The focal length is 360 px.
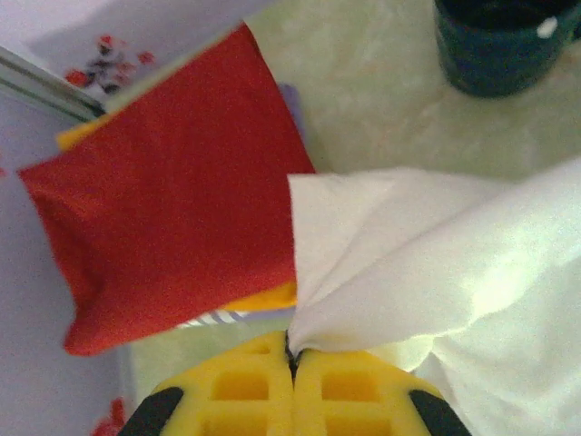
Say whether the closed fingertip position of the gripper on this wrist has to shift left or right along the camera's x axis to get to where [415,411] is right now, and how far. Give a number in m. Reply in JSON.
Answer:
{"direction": "right", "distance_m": 0.019}

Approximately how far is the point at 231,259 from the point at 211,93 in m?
0.132

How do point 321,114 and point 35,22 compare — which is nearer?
point 321,114

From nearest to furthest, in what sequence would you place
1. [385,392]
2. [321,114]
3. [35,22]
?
[385,392] < [321,114] < [35,22]

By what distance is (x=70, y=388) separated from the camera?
36.1 centimetres

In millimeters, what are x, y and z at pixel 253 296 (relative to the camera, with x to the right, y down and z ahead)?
(-29, 62, 282)

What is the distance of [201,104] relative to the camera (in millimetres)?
284

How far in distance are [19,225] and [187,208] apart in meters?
0.219

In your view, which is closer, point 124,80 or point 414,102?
point 414,102

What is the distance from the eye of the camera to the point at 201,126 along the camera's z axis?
284mm

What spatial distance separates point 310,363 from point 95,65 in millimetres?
484

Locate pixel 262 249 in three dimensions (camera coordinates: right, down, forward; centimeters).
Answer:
(-2.0, 2.2, 25.5)

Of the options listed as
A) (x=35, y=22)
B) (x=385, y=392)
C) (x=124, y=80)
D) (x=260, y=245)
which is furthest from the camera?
(x=124, y=80)

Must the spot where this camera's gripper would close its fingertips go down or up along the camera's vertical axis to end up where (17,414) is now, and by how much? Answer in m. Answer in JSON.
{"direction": "down", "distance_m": 0.145}

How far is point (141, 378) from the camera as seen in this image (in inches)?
13.96

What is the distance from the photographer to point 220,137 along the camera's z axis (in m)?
0.279

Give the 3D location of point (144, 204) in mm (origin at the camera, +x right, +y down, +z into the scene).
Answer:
(-124, -11, 303)

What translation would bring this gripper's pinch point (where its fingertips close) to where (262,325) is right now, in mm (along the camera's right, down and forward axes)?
(-25, 65, 218)

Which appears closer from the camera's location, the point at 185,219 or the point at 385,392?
the point at 385,392

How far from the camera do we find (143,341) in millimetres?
361

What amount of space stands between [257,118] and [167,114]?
0.262 feet

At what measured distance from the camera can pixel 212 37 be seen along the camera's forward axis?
414 mm

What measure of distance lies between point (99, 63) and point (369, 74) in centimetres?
32.9

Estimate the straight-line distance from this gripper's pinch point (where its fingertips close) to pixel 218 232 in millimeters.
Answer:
183

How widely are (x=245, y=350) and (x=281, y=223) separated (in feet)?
0.593

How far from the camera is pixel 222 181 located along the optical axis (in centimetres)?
27.7

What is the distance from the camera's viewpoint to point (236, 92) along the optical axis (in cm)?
27.7
